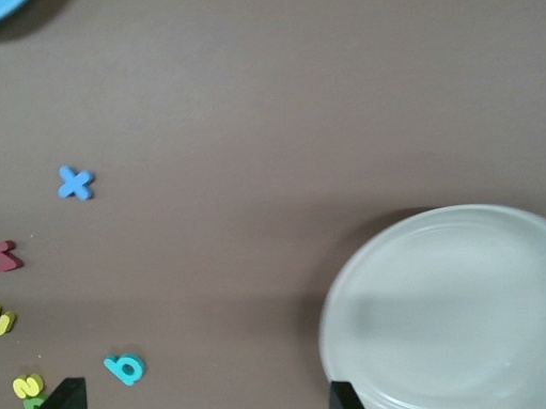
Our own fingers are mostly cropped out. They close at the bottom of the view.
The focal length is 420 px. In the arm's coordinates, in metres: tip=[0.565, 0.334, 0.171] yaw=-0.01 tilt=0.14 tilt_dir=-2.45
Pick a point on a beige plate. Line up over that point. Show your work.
Beige plate: pixel (455, 324)
Going straight down, the gripper lands at: (247, 268)
Error right in the picture ≈ 0.164 m
Error up in the picture ≈ -0.041 m
Picture right, in the arm's axes = (cos(yaw), sin(yaw)) = (cos(-0.01), sin(-0.01)) = (1.000, -0.010)
Picture up, in the arm's axes = (-sin(yaw), cos(yaw)) = (0.010, 1.000)
Move = error right × picture right + error up × picture up = 0.164 × (1.000, -0.010) + (-0.041) × (0.010, 1.000) = (0.164, -0.043) m
Goal = tip + move = (0.565, 0.334) + (0.164, -0.043) = (0.729, 0.291) m
Length of the move = √(0.164² + (-0.043)²) = 0.170 m
Lined up already (within 0.02 m)? 0.170 ≥ 0.02, so no
